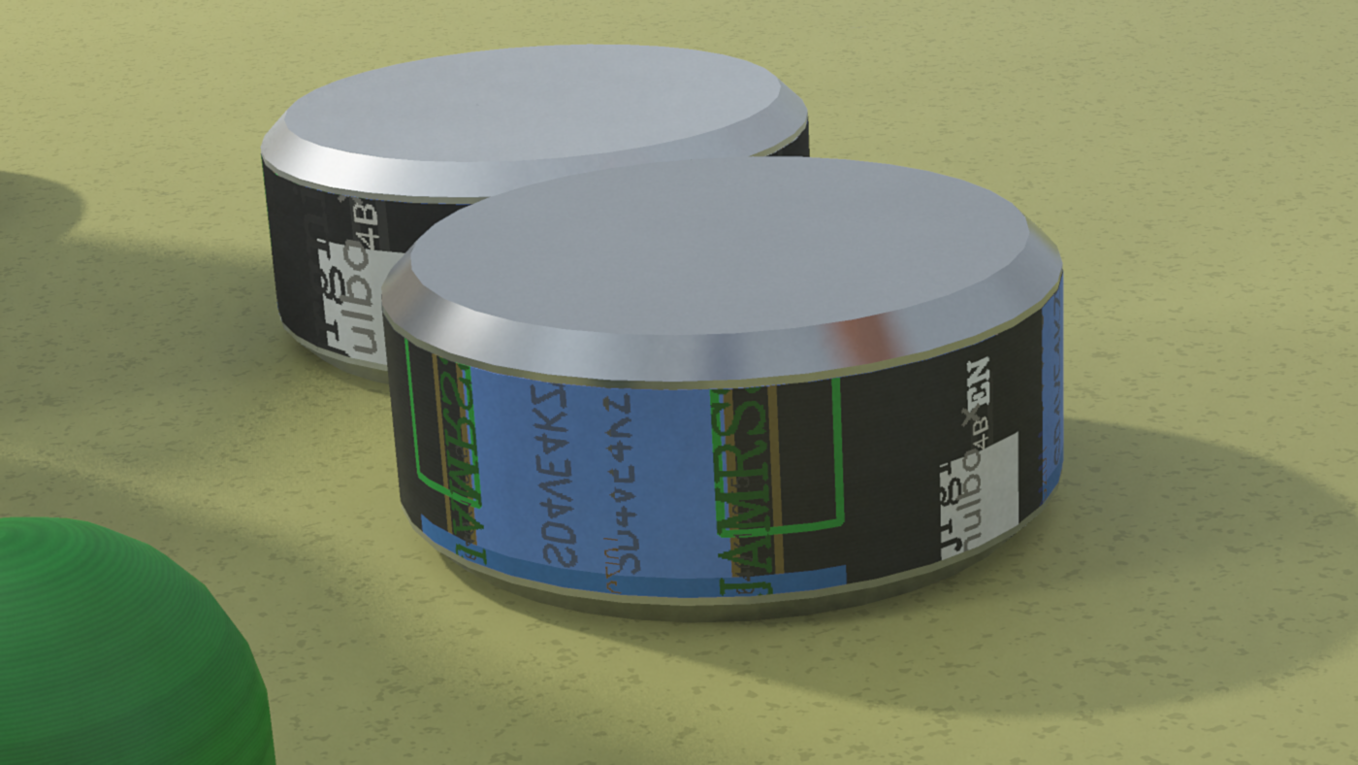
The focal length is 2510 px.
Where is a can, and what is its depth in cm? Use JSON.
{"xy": [727, 385], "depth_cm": 27.5}
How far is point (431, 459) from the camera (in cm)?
29.9
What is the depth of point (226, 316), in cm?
40.8
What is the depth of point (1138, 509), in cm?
31.4
